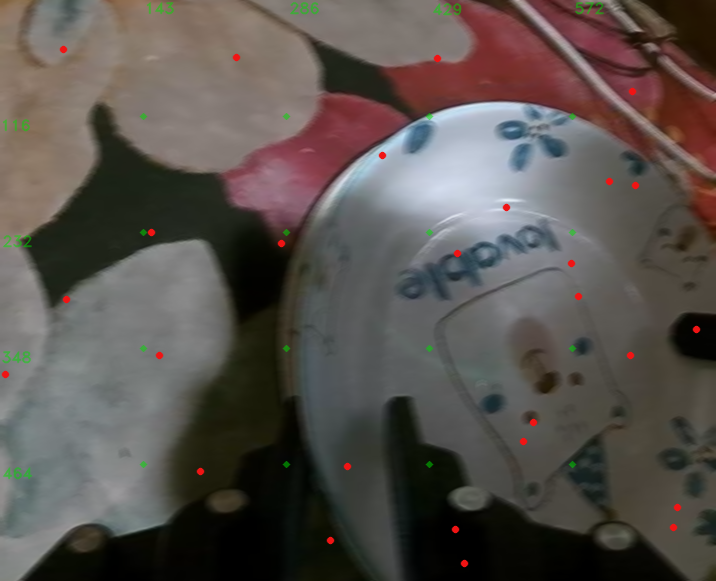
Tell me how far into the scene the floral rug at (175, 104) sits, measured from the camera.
19.5 cm

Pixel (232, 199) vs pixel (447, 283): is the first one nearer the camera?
no

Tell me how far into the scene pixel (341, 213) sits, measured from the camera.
11.9 cm

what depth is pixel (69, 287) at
16.0 cm

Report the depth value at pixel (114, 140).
18.2 cm

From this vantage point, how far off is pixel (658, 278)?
16.6 cm

